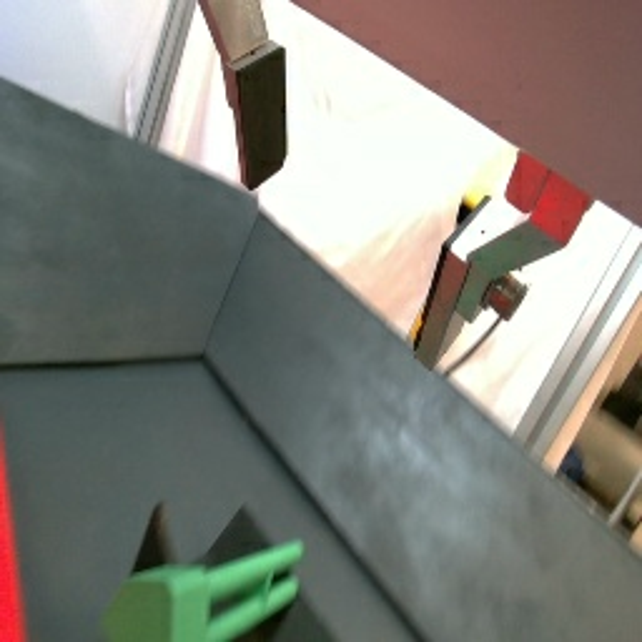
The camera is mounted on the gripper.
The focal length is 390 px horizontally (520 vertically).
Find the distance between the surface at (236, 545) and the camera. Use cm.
31.7 cm
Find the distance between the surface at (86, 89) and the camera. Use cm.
89.4 cm
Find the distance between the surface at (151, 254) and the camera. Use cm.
47.9 cm
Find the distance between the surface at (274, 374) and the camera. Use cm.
51.2 cm
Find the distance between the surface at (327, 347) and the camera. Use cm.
52.7 cm
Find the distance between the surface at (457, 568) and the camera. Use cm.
39.6 cm
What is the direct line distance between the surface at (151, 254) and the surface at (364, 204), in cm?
33.3 cm
